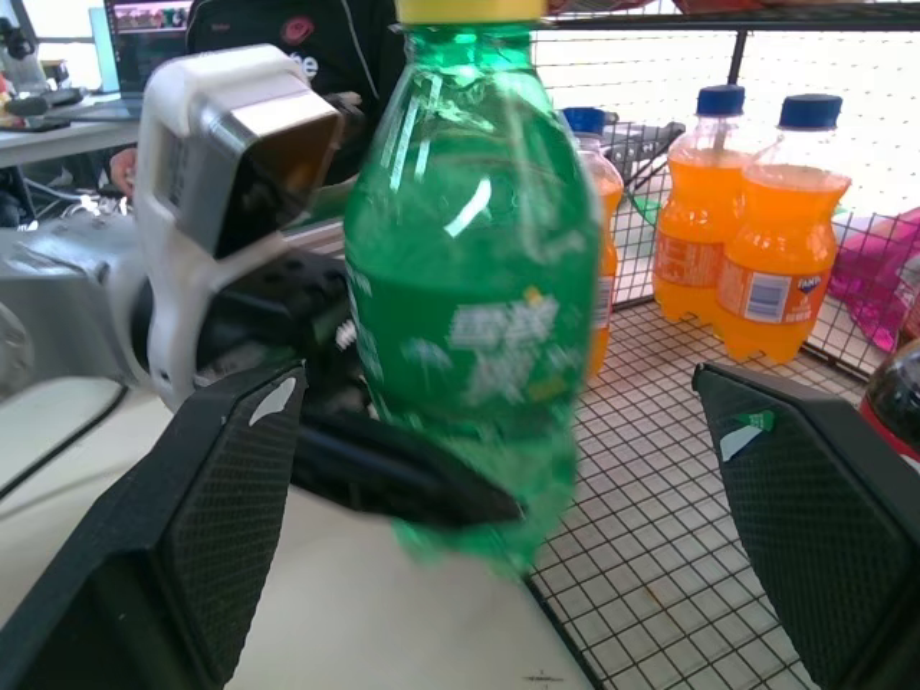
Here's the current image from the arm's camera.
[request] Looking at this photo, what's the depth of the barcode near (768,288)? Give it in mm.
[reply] Somewhere near 339 millimetres.
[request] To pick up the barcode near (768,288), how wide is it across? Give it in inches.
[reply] Probably around 0.8 inches.
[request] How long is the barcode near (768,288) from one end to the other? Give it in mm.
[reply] Roughly 30 millimetres.
